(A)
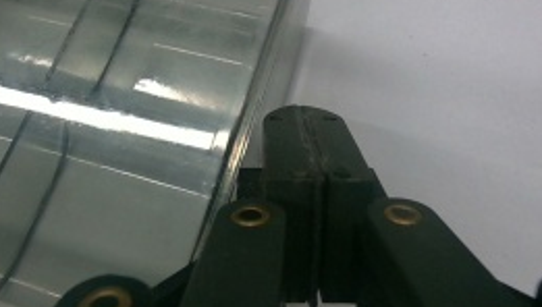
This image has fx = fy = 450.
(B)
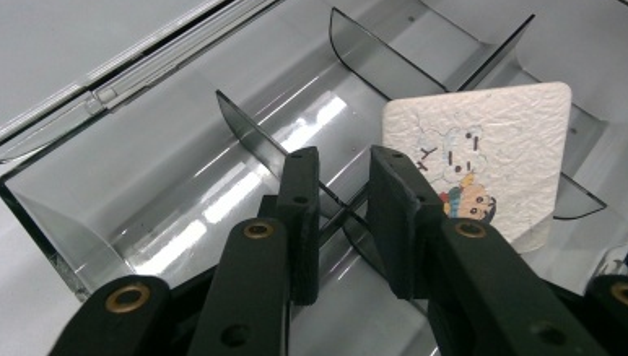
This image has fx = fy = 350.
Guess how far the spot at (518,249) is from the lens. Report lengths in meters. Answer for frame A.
about 0.134 m
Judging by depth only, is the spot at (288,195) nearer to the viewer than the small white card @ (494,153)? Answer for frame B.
yes
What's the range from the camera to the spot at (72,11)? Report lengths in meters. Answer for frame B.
about 0.165 m
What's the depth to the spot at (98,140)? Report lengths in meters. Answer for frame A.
about 0.139 m
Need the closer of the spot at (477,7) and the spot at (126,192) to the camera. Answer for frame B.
the spot at (126,192)
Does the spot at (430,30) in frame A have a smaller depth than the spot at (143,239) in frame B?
no
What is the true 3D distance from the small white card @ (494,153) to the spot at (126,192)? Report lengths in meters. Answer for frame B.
about 0.127 m
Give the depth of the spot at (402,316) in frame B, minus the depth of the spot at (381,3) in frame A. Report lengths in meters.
-0.042 m
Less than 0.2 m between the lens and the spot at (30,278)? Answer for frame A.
yes
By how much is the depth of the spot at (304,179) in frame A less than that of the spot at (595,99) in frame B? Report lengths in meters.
0.080 m
